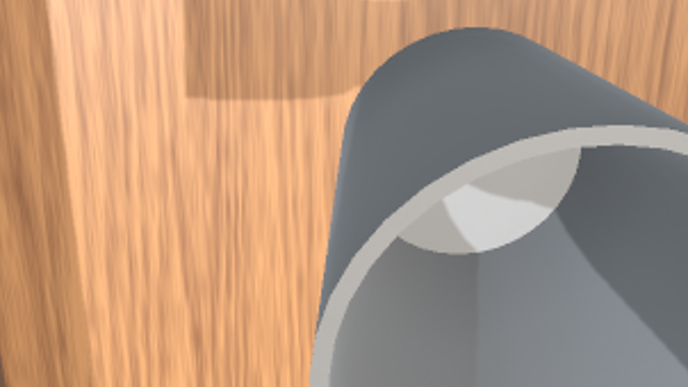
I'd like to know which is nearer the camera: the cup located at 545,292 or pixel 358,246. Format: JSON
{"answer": "pixel 358,246"}

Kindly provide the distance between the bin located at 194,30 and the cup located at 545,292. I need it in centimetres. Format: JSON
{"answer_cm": 9.7}

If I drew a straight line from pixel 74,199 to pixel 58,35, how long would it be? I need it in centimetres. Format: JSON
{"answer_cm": 3.9}

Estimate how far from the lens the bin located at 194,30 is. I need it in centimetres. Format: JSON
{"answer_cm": 21.4}

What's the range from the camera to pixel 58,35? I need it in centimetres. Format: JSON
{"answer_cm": 21.2}

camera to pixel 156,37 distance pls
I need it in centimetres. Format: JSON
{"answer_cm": 21.4}

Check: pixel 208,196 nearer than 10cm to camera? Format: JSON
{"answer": false}

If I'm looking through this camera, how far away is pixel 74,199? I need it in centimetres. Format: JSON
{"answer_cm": 23.0}

